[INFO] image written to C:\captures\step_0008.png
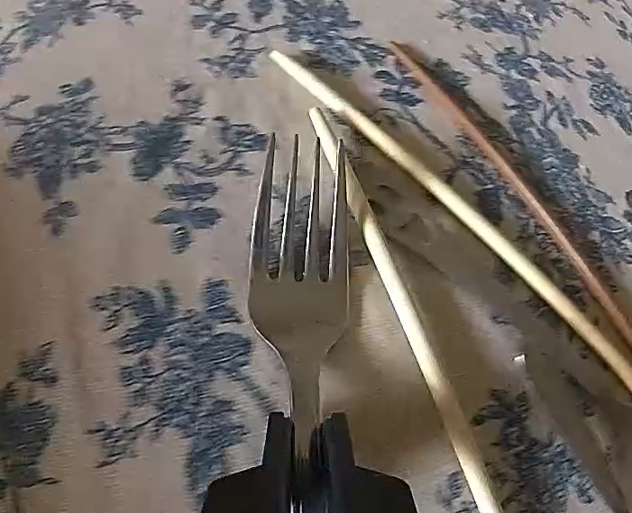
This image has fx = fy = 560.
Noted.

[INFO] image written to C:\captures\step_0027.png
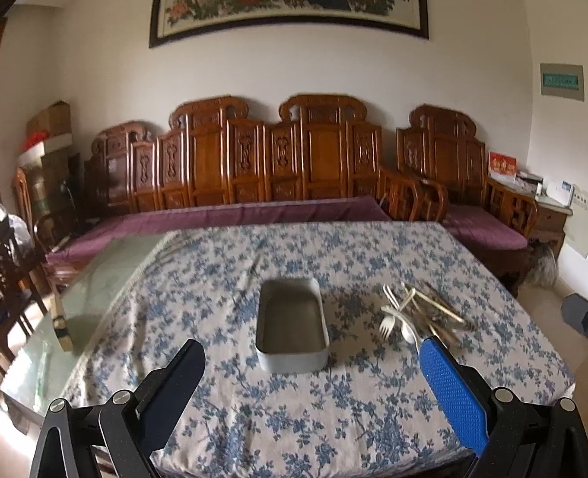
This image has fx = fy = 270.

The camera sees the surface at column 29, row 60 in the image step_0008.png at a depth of 17.4cm.
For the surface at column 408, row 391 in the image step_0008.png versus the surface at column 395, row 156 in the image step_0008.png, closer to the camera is the surface at column 408, row 391 in the image step_0008.png.
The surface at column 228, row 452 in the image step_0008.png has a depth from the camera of 12.4cm.
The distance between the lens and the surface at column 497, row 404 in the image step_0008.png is 14.2cm.
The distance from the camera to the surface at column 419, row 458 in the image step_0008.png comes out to 13.1cm.
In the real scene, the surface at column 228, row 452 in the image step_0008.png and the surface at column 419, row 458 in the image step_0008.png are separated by 4.8cm, point to point.
